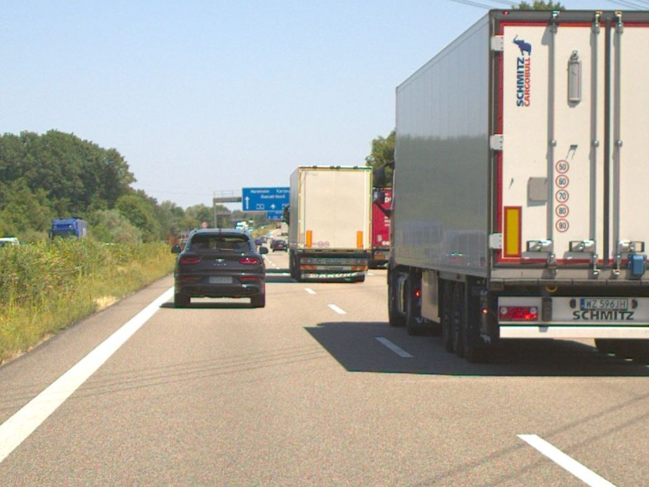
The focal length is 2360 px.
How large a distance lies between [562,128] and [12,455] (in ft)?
33.4

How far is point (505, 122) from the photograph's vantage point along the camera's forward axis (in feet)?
86.7

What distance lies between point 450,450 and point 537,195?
1061 centimetres

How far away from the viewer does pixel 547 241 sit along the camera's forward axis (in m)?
24.8

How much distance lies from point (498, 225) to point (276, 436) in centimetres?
939

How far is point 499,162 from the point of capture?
26867mm

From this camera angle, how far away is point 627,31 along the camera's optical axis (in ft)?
81.5

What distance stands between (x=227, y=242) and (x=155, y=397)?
27.7 metres

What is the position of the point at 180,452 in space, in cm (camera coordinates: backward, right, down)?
(-1644, -100, 146)

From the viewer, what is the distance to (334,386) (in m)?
23.8

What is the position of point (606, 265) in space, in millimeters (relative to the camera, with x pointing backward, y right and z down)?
(-24596, 2931, 231)

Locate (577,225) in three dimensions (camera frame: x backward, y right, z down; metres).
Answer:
(-24.84, 2.66, -0.19)

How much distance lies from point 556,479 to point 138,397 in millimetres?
7789

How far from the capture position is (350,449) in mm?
16907

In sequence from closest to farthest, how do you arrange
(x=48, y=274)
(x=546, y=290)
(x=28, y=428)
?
(x=28, y=428) → (x=546, y=290) → (x=48, y=274)

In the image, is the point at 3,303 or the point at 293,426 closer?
the point at 293,426

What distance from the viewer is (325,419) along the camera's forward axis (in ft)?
64.3

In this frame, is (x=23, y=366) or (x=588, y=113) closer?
(x=588, y=113)

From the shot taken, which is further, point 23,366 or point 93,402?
point 23,366

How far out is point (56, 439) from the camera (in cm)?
1753

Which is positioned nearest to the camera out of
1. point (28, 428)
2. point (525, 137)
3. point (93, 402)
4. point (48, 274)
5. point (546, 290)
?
point (28, 428)

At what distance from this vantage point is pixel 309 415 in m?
20.1

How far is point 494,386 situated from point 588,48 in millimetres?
3679
